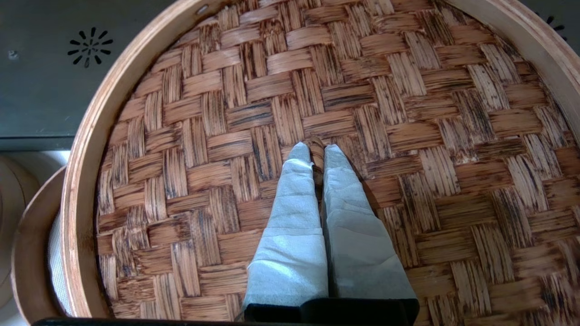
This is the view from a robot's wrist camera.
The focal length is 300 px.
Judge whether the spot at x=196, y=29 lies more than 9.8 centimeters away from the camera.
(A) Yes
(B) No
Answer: A
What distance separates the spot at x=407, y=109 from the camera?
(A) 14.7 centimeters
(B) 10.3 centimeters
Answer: A
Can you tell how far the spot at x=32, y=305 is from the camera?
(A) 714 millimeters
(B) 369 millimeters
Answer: B
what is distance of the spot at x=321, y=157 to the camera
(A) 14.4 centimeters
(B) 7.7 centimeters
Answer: A
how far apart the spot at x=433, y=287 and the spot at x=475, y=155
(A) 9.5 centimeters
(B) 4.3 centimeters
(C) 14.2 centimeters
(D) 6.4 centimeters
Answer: D
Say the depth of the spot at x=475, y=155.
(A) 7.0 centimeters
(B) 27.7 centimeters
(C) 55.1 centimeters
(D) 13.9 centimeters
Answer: D
